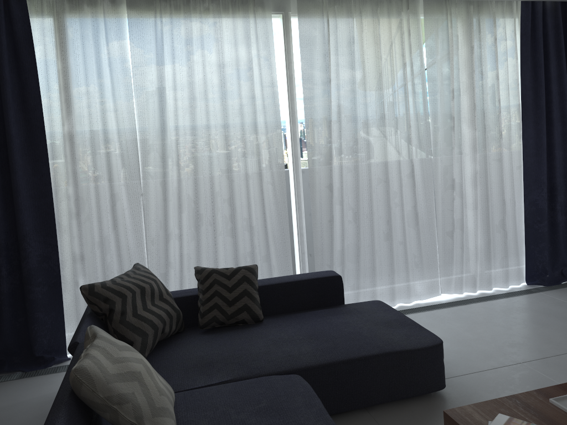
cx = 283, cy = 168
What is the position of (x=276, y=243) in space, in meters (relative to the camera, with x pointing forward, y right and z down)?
(3.92, -0.06, 0.60)

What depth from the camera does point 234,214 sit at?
377 cm

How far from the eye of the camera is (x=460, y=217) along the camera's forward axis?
14.0 ft

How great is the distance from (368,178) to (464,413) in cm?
235

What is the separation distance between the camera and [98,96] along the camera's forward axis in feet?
11.7

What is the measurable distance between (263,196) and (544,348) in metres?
2.16

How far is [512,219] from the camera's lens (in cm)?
441

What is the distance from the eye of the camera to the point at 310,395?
7.00ft

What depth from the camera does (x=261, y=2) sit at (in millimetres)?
3839

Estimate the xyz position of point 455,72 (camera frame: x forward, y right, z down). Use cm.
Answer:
(424, 149, -83)

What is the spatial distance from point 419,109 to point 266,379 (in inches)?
106

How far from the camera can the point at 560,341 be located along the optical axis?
3.20 meters

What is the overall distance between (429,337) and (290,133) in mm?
1935

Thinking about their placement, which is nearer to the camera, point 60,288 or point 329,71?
point 60,288

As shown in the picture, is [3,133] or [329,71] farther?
[329,71]

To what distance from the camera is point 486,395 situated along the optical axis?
259 cm

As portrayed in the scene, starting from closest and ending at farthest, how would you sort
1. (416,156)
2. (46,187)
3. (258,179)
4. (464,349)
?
(464,349)
(46,187)
(258,179)
(416,156)

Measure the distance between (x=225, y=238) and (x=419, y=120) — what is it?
190cm

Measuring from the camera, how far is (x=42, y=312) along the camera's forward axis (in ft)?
11.2

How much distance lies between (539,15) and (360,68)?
1782 mm

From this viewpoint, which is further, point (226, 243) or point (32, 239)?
point (226, 243)

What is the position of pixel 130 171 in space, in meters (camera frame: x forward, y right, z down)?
(3.62, -1.13, 0.02)

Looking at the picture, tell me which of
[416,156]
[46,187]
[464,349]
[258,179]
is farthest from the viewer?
[416,156]
